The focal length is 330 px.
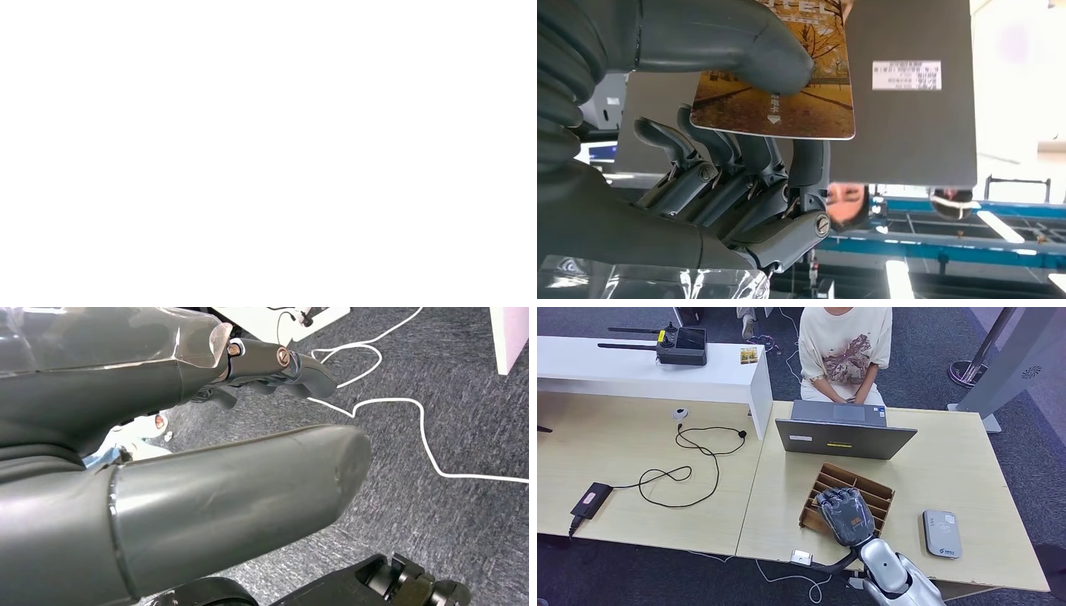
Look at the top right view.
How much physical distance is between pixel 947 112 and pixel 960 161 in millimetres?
48

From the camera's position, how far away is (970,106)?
30.4 cm

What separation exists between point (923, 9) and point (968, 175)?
17.1cm

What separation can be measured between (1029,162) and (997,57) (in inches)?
6.35

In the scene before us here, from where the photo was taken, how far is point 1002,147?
1.509 feet

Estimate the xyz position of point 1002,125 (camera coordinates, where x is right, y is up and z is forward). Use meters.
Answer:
(0.282, 0.033, 0.460)

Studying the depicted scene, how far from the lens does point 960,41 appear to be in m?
0.319

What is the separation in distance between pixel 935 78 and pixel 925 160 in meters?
0.080

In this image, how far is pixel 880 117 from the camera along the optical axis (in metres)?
0.315

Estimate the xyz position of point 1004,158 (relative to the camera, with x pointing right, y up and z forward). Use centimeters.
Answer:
(28.2, -1.2, 45.3)

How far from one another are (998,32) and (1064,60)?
0.146m

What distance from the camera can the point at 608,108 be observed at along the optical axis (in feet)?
4.637

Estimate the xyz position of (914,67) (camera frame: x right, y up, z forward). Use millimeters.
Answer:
(110, 79, 321)

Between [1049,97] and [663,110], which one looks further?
[1049,97]

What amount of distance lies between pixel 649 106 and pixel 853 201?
27.07 inches

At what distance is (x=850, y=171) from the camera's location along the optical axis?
1.014ft

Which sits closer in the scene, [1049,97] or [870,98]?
[870,98]

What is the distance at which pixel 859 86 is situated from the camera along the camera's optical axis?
0.325 m

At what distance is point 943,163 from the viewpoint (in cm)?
29.7

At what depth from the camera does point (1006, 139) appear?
0.448 meters

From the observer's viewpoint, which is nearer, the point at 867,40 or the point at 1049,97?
the point at 867,40
